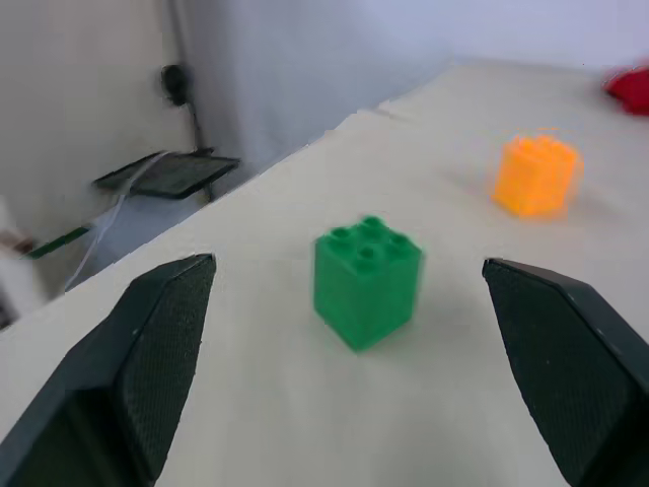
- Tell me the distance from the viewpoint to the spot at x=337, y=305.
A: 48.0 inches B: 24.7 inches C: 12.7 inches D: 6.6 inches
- D
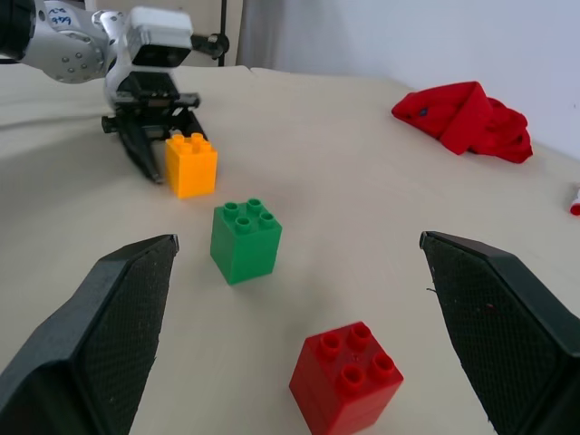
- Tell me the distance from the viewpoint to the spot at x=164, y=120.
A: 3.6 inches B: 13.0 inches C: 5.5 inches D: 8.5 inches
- B
